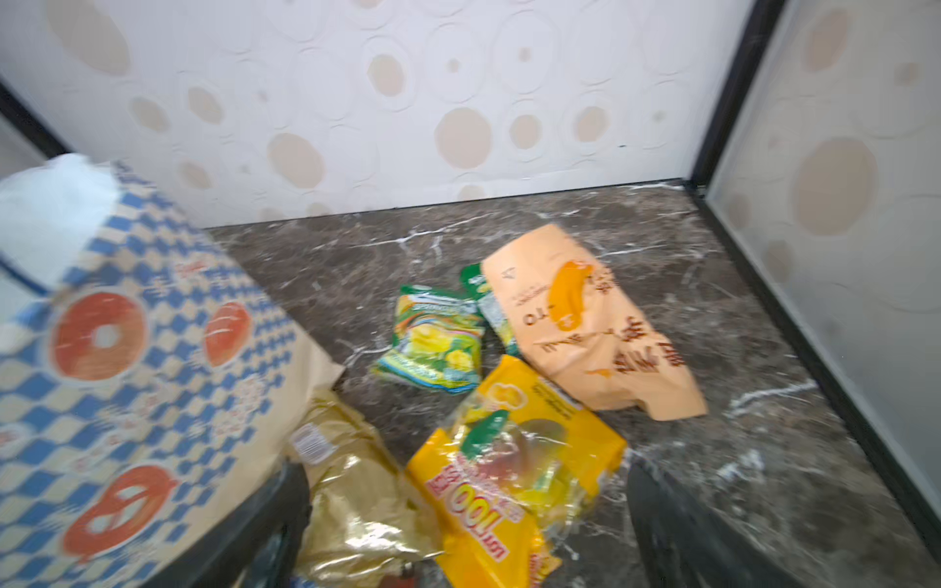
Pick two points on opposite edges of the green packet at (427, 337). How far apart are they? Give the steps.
Real size ≈ 11.1 cm
Edge pixels: (393, 330), (481, 349)
Size in pixels = sqrt((481 - 393)^2 + (349 - 330)^2) = 90 px
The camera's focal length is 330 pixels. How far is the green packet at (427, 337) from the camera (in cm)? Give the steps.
Depth = focal length * real size / size in pixels = 330 * 11.1 / 90 = 40.7 cm
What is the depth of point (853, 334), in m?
0.370
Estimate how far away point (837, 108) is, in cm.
37.5
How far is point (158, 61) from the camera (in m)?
0.535
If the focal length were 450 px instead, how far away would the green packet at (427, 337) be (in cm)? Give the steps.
Depth = focal length * real size / size in pixels = 450 * 11.1 / 90 = 55.5 cm
